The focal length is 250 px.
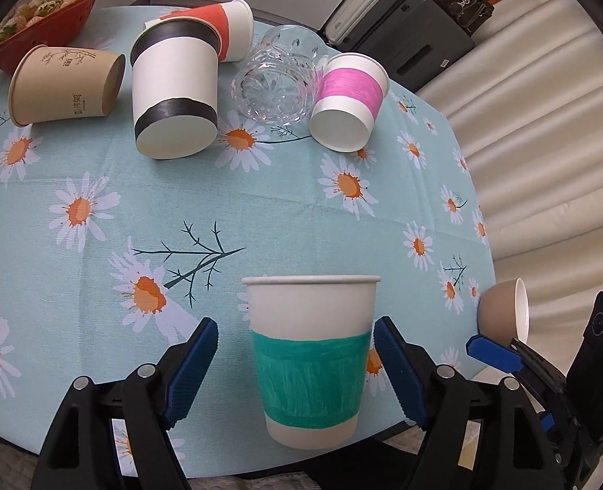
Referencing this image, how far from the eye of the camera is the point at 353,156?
0.798ft

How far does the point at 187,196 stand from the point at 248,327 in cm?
9.5

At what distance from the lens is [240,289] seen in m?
0.15

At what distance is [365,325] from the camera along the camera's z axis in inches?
4.26

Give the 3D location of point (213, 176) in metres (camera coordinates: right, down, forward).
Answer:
(-0.062, -0.049, 0.167)

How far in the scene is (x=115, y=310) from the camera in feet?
0.37

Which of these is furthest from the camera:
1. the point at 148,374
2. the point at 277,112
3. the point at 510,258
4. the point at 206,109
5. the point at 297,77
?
the point at 510,258

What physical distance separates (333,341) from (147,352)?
0.351 feet

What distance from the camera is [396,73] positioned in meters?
0.89

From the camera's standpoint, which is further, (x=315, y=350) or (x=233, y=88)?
(x=233, y=88)

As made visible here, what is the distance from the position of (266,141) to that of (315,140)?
0.05 meters

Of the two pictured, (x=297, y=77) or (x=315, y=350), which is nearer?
(x=315, y=350)

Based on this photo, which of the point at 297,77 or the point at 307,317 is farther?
the point at 297,77

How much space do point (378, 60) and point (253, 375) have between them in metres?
1.18

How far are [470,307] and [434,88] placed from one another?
1085 millimetres

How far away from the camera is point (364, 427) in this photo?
0.17m

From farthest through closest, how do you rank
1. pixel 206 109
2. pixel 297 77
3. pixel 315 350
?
1. pixel 297 77
2. pixel 206 109
3. pixel 315 350

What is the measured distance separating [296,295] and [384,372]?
0.481 ft

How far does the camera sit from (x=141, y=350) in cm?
11.5

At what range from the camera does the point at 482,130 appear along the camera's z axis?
0.74 m

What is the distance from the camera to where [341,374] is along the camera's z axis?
0.10 metres

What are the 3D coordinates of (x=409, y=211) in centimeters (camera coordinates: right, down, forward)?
(12.0, -3.8, 26.2)

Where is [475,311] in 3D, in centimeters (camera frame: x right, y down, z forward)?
(24.9, 9.2, 28.8)
